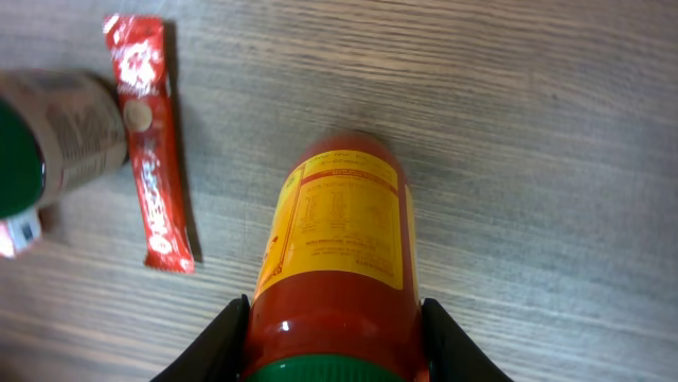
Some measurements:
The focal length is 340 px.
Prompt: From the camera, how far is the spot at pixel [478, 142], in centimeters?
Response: About 18.2 cm

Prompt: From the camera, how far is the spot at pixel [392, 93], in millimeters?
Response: About 179 mm

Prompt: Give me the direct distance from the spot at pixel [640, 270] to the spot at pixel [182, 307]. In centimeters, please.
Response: About 29.8 cm

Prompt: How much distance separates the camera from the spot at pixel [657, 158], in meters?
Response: About 0.173 m

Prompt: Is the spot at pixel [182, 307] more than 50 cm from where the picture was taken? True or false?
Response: False

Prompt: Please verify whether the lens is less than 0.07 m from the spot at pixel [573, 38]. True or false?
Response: False

